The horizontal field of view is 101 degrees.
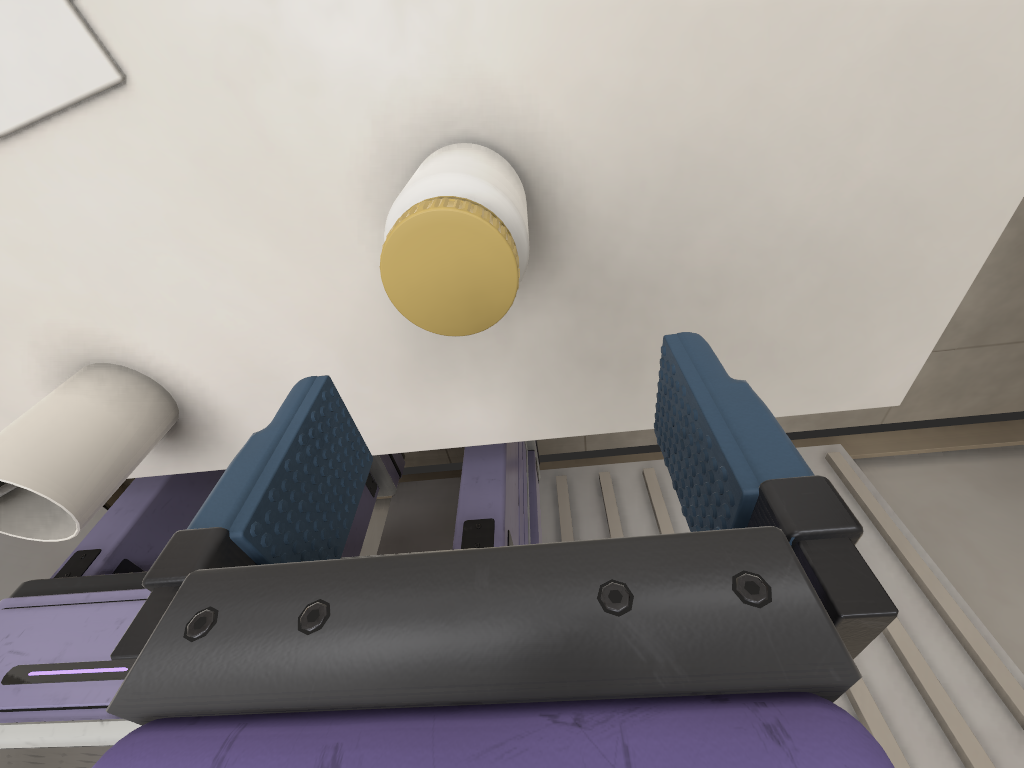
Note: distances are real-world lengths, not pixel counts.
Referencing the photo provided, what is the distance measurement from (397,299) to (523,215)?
0.237 feet

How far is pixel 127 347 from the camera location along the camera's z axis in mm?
327

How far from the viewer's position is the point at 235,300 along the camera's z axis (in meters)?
0.300

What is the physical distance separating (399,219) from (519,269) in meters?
0.054

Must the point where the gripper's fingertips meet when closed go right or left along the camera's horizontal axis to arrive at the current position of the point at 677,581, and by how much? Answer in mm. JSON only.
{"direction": "right", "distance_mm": 26}

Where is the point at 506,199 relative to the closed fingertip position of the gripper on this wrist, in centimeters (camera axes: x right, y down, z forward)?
(0.1, -8.8, 5.7)

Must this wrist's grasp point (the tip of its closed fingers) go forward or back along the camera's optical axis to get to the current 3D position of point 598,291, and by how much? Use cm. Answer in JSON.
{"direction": "forward", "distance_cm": 16.3}

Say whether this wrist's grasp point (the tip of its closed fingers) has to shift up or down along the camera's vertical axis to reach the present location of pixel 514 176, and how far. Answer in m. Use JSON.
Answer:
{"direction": "up", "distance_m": 0.119}

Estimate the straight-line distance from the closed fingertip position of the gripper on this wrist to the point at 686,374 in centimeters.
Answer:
5.5

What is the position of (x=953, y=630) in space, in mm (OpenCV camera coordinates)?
(974, 544, 934)

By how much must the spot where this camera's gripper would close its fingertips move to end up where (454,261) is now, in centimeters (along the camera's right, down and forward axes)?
(-2.0, -5.7, 4.5)

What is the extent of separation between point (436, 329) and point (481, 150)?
10.3 cm

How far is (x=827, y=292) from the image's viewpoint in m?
0.294

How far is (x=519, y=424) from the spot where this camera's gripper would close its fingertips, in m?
0.249

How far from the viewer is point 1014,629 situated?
1038 mm

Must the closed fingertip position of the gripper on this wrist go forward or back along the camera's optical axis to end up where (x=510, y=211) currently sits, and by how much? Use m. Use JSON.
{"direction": "forward", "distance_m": 0.058}

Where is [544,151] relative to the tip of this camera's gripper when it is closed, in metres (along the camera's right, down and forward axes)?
(0.022, -0.138, 0.108)

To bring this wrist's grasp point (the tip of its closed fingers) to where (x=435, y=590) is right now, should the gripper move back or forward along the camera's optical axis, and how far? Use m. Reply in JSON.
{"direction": "back", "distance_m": 0.069}

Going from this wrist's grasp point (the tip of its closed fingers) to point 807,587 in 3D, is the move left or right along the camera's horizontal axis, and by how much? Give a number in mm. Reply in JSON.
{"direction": "right", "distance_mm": 42}

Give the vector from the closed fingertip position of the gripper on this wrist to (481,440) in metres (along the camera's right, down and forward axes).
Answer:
(-0.025, 0.046, 0.260)
